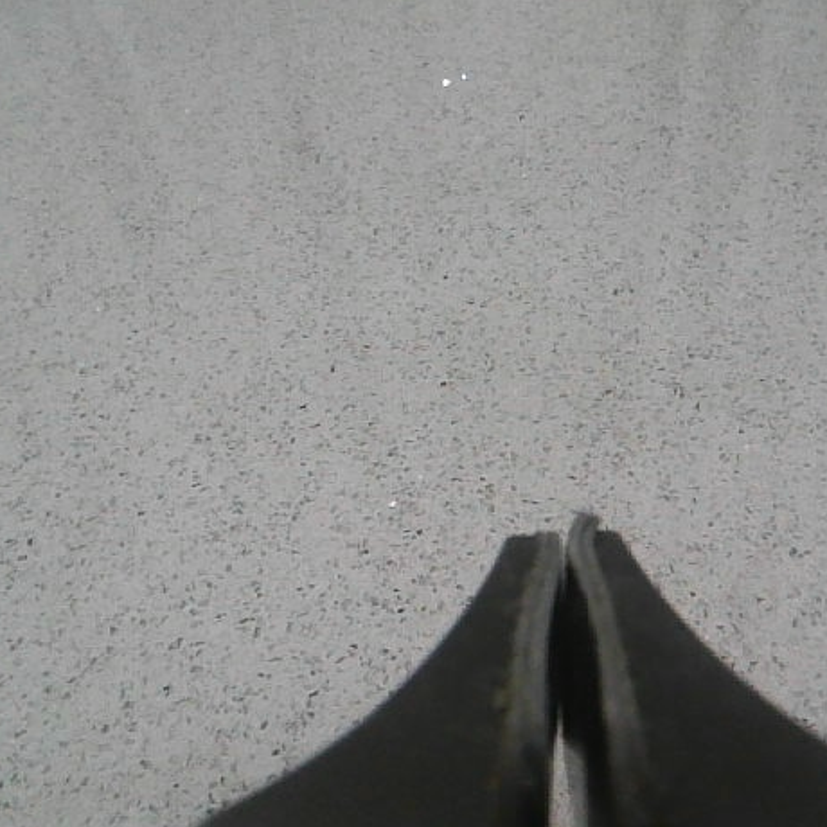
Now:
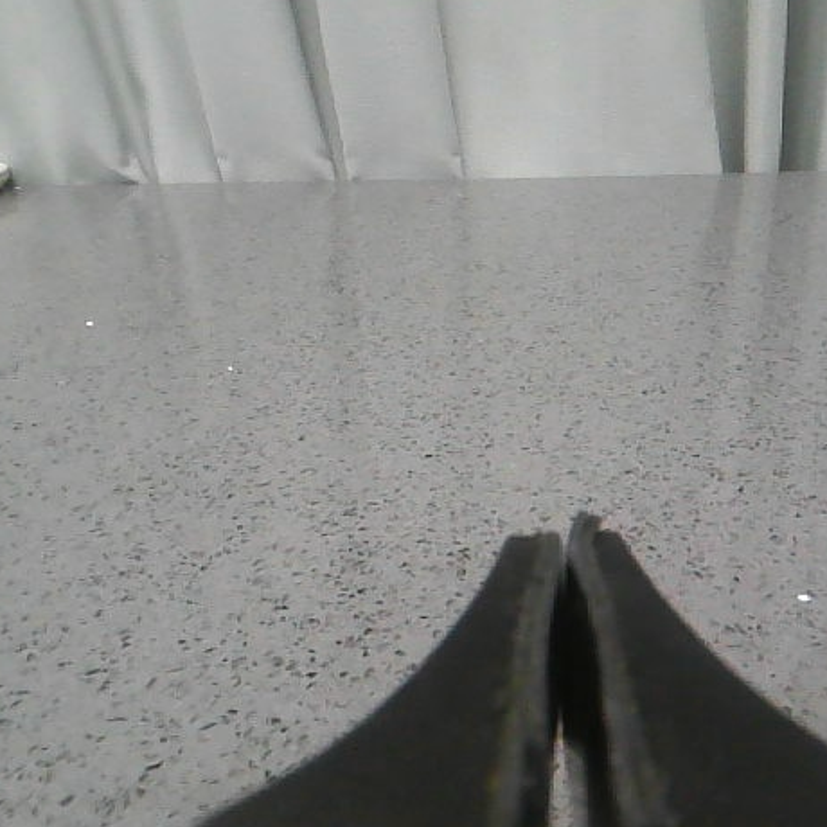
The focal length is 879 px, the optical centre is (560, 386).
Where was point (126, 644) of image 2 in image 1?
[260, 595]
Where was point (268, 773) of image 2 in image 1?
[392, 693]
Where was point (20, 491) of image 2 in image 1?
[117, 447]
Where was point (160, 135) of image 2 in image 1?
out of view
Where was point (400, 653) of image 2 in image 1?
[459, 588]
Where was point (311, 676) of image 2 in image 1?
[401, 613]
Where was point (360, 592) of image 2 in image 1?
[418, 533]
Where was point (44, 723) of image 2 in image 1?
[226, 667]
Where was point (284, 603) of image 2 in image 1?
[365, 548]
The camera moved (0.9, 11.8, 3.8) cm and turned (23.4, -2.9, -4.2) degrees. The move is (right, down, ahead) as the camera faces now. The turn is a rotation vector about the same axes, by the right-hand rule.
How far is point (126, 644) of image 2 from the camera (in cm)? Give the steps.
Match in image 1: (260, 595)
Lens distortion: small
Corrected for the turn = (260, 595) rotated by (-23.4, 2.9, 4.2) degrees = (222, 1006)
Parallax in y = 1006 - 644 = 362 px
Pixels from centre = 1006 - 386 = 620 px
Depth = (focal length × move down - pixels from centre × move ahead) / parallax = (879 × 11.8 - 620 × 3.8) / 362 = (10372.2 - 2356) / 362 = 8016.2 / 362 = 22.1 cm
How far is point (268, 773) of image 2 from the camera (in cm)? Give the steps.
Match in image 1: (392, 693)
Lens distortion: small
Corrected for the turn = (392, 693) rotated by (-23.4, 2.9, 4.2) degrees = (355, 1171)
Parallax in y = 1171 - 773 = 398 px
Pixels from centre = 1171 - 386 = 785 px
Depth = (focal length × move down - pixels from centre × move ahead) / parallax = (879 × 11.8 - 785 × 3.8) / 398 = (10372.2 - 2983) / 398 = 7389.2 / 398 = 18.6 cm
